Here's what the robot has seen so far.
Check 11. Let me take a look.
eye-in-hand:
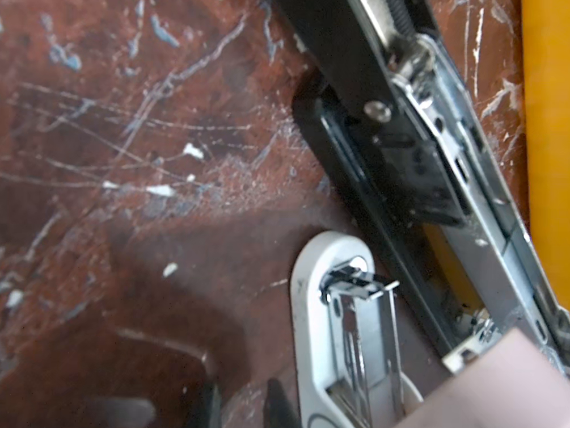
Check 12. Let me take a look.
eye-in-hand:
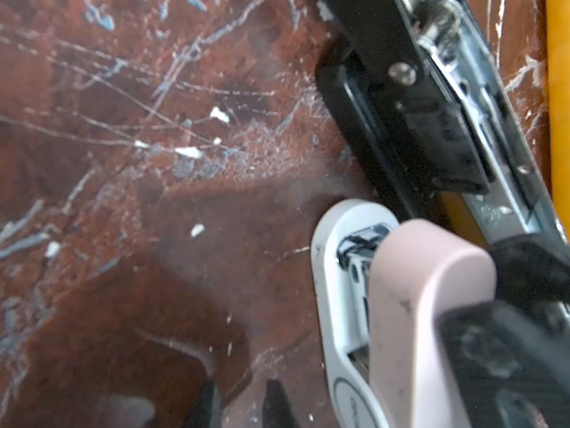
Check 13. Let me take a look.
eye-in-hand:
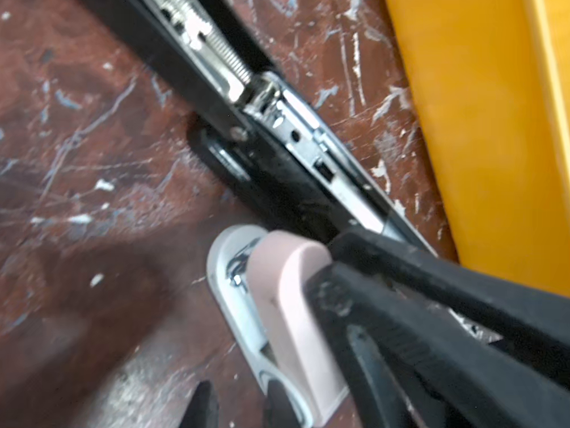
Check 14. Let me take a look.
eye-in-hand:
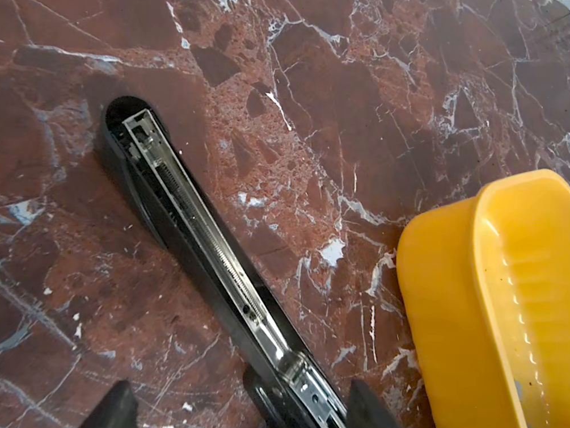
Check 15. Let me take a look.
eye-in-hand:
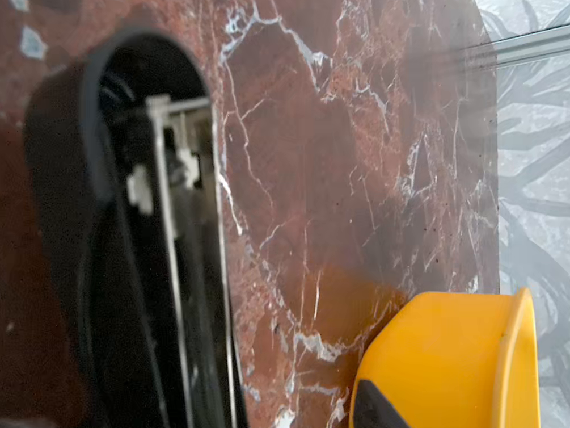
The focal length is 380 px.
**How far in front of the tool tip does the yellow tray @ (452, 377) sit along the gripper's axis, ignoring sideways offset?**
Around 0.050 m.

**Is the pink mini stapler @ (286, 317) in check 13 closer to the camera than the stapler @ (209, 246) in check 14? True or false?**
True.

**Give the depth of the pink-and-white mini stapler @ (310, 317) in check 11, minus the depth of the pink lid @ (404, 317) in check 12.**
0.023 m.

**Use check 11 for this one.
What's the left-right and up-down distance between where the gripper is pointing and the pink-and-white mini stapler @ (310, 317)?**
Right 0.020 m / up 0.011 m.

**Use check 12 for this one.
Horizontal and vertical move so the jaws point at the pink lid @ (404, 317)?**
Right 0.035 m / up 0.028 m.

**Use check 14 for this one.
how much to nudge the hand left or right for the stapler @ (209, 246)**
Left 0.012 m.

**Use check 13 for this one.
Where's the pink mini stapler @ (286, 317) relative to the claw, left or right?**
Right.

